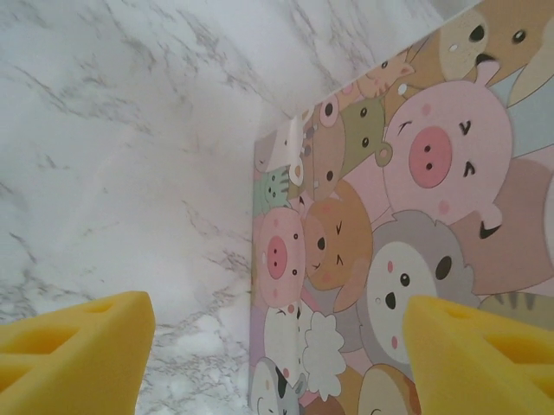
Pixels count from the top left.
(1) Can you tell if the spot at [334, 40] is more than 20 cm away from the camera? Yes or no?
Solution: Yes.
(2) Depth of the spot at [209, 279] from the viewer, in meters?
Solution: It's about 0.243 m away.
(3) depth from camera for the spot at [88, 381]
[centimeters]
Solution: 6.5 cm or so.
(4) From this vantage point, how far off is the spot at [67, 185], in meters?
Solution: About 0.201 m.
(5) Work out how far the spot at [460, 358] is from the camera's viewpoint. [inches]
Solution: The spot at [460, 358] sits about 2.6 in away.
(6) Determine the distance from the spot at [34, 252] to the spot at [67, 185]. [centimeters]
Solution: 4.2 cm
